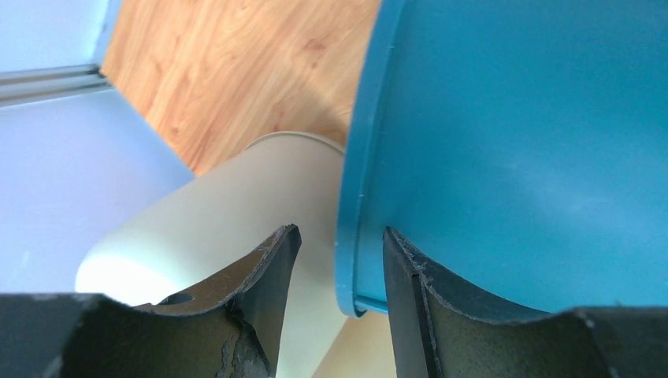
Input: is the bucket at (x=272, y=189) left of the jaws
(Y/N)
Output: Y.
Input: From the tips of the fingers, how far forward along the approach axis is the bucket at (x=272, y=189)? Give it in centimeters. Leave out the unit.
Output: 13.3
